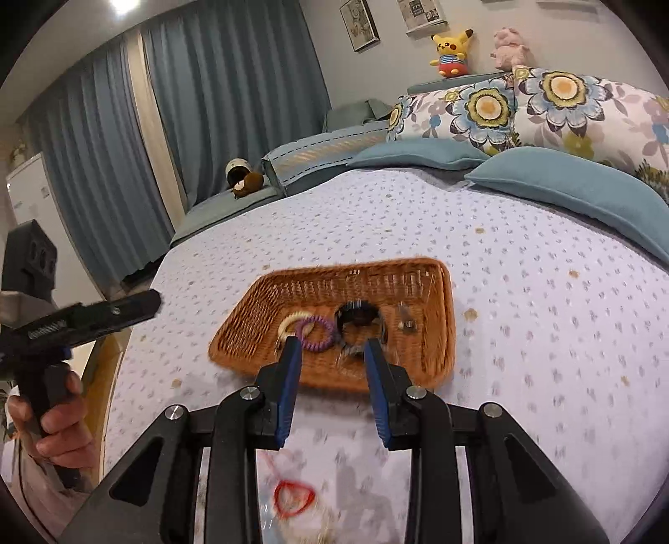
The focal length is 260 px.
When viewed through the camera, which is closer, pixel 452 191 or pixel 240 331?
pixel 240 331

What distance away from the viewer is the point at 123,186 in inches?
61.91

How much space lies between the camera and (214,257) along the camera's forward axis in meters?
0.72

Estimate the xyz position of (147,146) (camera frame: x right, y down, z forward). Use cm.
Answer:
(-157.7, -112.0, 153.5)

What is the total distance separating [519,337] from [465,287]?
0.12 m

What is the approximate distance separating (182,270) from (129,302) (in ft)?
2.14

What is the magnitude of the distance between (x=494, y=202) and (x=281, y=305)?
0.55m

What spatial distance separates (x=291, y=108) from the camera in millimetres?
2004

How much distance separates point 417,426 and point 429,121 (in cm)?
111.7

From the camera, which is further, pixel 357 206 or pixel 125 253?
pixel 125 253

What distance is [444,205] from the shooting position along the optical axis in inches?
23.61

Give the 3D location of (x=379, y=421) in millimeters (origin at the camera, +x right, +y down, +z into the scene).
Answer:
(15, 48, 75)

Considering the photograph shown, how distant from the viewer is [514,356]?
0.742 ft

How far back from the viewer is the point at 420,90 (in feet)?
3.32

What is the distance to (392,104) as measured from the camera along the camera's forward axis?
4.679 feet

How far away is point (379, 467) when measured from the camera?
182mm

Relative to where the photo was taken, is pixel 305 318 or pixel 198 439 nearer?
pixel 198 439

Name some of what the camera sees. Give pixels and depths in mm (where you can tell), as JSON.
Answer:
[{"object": "black watch", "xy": [356, 315], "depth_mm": 295}, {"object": "metal clip", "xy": [407, 320], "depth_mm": 307}, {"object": "brown wicker basket", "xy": [435, 275], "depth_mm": 306}, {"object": "purple coil band", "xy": [319, 332]}, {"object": "cream coil band", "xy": [289, 324]}]
